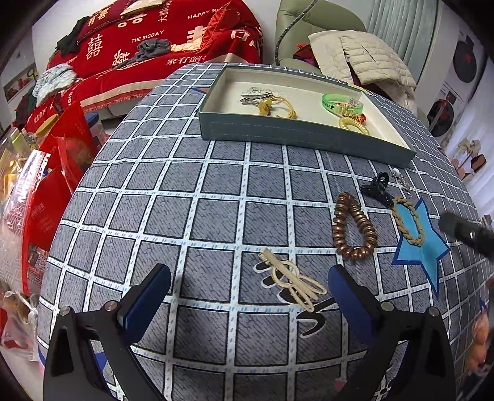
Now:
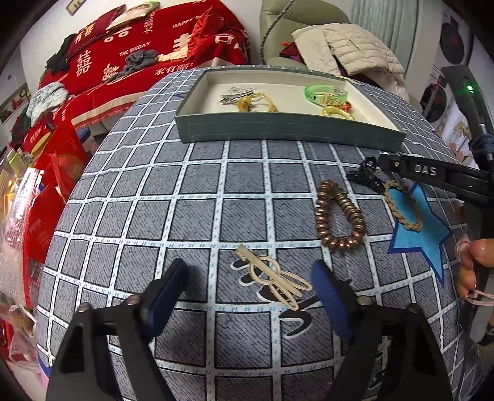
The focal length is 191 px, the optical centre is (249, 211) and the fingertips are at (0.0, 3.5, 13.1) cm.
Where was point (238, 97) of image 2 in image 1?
[259, 98]
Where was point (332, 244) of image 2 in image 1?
[347, 253]
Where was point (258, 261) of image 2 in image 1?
[280, 264]
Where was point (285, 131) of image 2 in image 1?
[304, 139]
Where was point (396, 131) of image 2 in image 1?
[407, 149]
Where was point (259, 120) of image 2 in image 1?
[281, 125]
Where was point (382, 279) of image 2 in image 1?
[385, 287]
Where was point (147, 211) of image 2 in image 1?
[166, 207]
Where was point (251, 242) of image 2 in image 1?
[273, 246]
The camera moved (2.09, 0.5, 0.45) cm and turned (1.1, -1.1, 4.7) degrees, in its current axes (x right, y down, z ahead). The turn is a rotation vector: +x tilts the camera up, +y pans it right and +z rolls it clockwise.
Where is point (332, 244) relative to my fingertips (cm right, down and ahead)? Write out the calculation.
In image 1: (347, 253)
Lens distortion: too large to triangulate
Depth ≈ 12.2 cm
Right of the camera ≈ 5.8 cm
Down from the camera ≈ 2.3 cm
From the fingertips = (right, down, depth) − fingertips = (5.8, 2.3, 12.2) − (0.0, 3.5, 13.1) = (5.8, -1.2, -0.9) cm
Between the fingers? no
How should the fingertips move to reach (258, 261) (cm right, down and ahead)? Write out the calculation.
In image 1: (280, 264)
Lens distortion: small
Corrected for the turn = (280, 264) rotated by (-1.1, 1.1, -4.7) degrees = (288, 265)
Parallax in x = 288 − 258 = 30 px
Pixels from centre = 288 − 249 = 39 px
Depth = (focal length × move right − pixels from centre × move ahead) / parallax = (191 × 2.09 − 39 × 0.45) / 30 = (399.19 − 17.55) / 30 = 381.64 / 30 = 12.7 cm
Right of the camera = (x − centre x) × depth / focal length = (258 − 249) × 12.7 / 191 = 0.6 cm
Down from the camera = (y − centre y) × depth / focal length = (261 − 211) × 12.7 / 191 = 3.3 cm
From the fingertips = (right, down, depth) − fingertips = (0.6, 3.3, 12.7) − (0.0, 3.5, 13.1) = (0.6, -0.2, -0.4) cm
Between the fingers? yes
